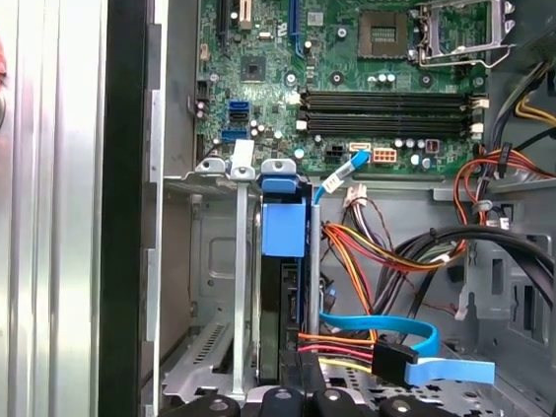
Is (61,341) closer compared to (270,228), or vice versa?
(270,228)

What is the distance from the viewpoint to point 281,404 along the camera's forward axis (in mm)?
106

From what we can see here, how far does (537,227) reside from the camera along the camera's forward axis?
0.843 ft

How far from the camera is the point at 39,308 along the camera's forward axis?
35.8 cm

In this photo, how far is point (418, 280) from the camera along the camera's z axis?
343 mm

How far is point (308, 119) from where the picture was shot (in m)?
0.33

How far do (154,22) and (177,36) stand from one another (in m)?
0.11

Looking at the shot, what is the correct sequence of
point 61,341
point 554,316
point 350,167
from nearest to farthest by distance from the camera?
1. point 554,316
2. point 350,167
3. point 61,341

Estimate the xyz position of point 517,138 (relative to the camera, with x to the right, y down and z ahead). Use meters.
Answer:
(0.207, -0.061, 0.340)

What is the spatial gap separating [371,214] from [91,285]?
0.868 feet

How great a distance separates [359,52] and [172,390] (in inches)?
11.44

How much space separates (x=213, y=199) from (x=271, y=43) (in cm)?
14.4

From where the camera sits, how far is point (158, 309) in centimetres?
18.5

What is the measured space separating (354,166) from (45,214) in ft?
0.94

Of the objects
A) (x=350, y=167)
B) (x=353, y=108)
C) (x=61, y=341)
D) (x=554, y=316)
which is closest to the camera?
(x=554, y=316)

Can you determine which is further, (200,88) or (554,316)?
(200,88)

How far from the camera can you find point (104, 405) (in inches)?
7.02

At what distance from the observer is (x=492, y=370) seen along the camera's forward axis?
145mm

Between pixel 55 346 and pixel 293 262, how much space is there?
28.7 cm

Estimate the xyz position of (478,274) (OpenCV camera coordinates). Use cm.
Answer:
(14.8, 4.9, 28.7)

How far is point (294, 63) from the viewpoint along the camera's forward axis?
337mm

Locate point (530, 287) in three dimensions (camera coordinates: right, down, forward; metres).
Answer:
(0.216, 0.067, 0.331)

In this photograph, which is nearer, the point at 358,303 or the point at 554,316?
the point at 554,316
